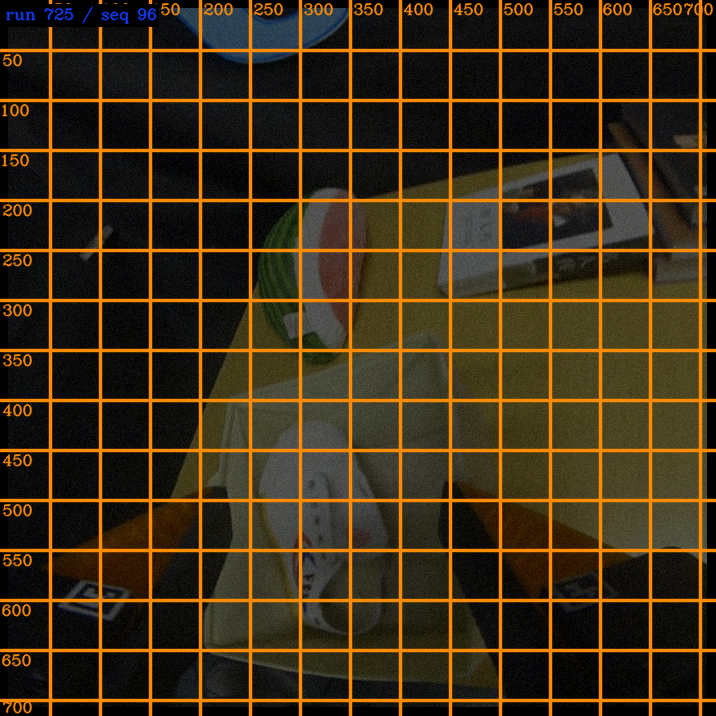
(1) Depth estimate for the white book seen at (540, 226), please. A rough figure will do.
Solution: 0.46 m
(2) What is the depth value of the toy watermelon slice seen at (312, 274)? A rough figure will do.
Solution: 0.55 m
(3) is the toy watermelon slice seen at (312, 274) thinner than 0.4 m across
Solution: yes
